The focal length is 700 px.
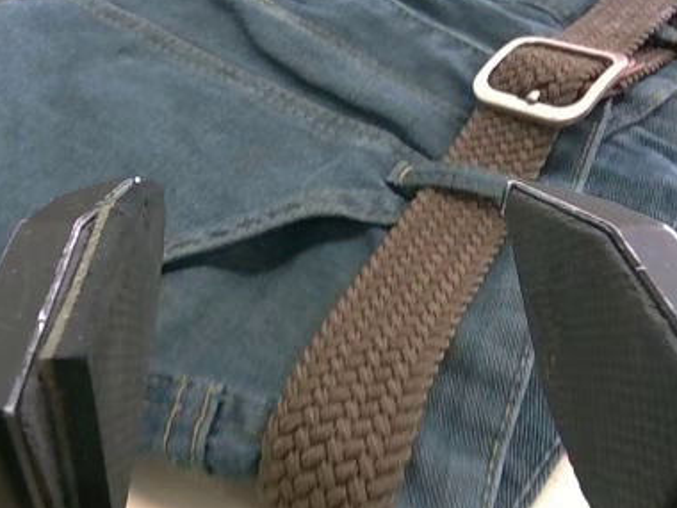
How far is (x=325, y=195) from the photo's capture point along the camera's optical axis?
0.761 ft

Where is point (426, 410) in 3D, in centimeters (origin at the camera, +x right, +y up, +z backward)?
(2.0, -3.7, -17.2)

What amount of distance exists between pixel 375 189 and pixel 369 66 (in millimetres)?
67

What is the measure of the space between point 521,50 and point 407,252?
115 millimetres

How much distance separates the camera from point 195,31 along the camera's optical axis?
0.284 m

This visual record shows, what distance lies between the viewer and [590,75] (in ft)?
0.838

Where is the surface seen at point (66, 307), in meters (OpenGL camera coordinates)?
(-0.024, -0.005, -0.061)

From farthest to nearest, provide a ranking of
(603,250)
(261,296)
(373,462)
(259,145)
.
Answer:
(259,145) → (261,296) → (373,462) → (603,250)

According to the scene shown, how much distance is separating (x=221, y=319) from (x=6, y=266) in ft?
0.434

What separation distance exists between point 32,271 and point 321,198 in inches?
6.61

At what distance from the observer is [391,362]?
169mm

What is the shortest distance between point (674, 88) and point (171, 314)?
21.6 cm

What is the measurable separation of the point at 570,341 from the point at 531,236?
17 millimetres

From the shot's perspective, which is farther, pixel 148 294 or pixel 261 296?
pixel 261 296

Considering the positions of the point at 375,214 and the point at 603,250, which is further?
the point at 375,214

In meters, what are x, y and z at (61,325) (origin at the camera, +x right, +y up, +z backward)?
(-0.024, -0.006, -0.059)

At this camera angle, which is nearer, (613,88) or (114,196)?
(114,196)

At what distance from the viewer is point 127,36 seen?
0.278 metres

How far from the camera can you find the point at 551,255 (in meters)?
0.087

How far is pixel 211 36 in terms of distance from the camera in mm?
283

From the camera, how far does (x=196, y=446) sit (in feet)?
0.541

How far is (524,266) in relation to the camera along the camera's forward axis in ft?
0.316

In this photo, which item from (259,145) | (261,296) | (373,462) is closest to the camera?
(373,462)
